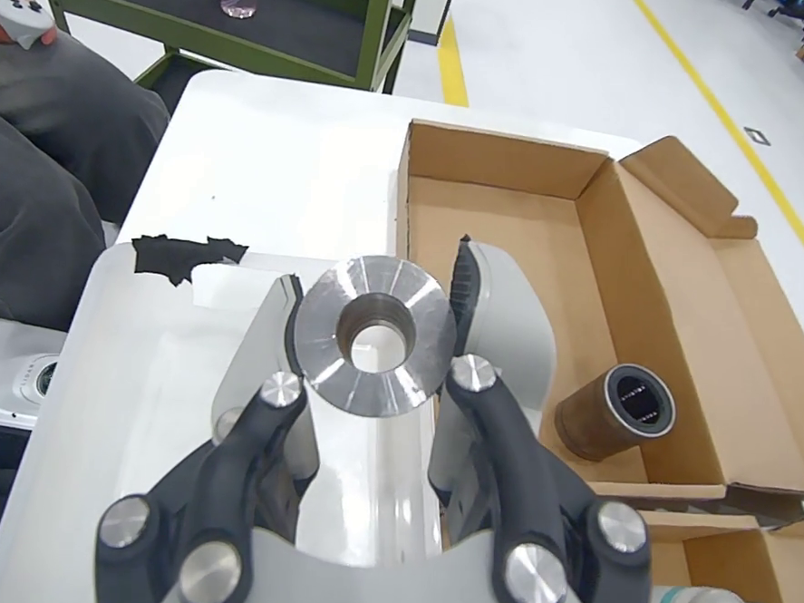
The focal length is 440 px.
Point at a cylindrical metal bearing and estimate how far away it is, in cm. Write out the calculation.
Location: (381, 284)
Edge pixels: (374, 256), (374, 416)
Size in pixels = 416 − 256 = 160 px
Real size ≈ 4.3 cm
Depth = focal length × real size ÷ size in pixels = 440 × 4.3 ÷ 160 = 11.8 cm
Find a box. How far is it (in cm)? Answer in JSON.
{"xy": [638, 257], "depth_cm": 38.1}
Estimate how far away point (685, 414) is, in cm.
30.6
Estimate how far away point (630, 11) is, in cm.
252.8
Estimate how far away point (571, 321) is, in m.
0.397
